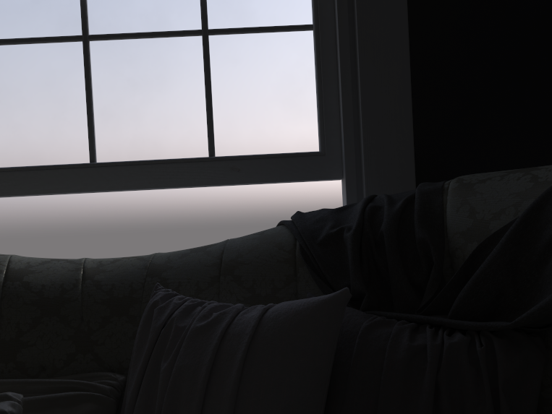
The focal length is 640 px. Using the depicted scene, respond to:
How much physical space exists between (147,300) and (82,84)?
1007mm

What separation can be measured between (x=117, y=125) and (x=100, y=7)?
0.42 m

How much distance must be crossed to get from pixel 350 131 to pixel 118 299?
1.03 meters

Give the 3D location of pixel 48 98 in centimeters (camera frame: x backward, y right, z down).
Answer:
(-232, -82, -39)

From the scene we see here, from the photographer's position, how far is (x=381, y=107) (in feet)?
7.37

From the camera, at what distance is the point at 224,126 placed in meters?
2.34

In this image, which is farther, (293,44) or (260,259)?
(293,44)

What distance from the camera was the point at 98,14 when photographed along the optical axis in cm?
234

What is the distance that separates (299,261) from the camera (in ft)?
5.50

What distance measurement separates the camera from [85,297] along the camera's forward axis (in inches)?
66.6

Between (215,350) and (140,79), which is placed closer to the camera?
(215,350)

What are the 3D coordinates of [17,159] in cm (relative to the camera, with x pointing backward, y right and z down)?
(-231, -93, -17)

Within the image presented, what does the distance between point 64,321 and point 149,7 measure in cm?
123

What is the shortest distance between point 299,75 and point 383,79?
0.30 metres

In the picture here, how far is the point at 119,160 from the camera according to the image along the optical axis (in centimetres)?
232

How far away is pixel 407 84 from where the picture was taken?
7.39 ft

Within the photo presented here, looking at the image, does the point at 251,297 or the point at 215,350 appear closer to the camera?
the point at 215,350

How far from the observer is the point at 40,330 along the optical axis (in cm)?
163

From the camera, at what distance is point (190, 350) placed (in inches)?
53.3

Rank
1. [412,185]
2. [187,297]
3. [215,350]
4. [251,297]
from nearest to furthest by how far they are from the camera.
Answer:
[215,350] → [187,297] → [251,297] → [412,185]

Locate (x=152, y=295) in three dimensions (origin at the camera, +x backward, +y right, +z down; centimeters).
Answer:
(-157, -31, 22)

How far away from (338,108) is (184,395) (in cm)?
133

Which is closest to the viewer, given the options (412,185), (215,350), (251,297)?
(215,350)
